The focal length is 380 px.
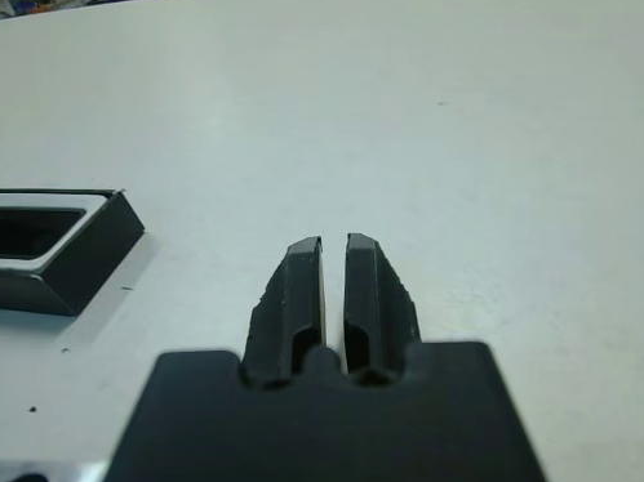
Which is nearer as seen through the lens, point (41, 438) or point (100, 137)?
point (41, 438)

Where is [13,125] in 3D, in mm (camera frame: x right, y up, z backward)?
(-237, 89, -303)

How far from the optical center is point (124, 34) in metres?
0.480

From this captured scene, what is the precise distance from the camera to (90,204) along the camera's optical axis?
0.152 m

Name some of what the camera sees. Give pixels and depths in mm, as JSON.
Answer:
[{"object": "box", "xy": [21, 248], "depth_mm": 144}]

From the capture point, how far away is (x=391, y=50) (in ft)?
0.977

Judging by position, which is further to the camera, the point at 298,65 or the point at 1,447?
the point at 298,65

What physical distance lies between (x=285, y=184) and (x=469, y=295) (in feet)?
0.328

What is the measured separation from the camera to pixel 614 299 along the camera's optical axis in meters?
0.110

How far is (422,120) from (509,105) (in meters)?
0.047

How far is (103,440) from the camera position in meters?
0.103

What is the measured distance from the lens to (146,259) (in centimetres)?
15.7

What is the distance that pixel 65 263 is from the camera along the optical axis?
13.4cm

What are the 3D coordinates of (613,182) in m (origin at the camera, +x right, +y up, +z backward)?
(0.115, 0.023, -0.148)

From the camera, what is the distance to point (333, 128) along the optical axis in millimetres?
218

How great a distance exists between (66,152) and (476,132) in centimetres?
24.5

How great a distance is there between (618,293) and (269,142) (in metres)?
0.174

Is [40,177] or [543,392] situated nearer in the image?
[543,392]
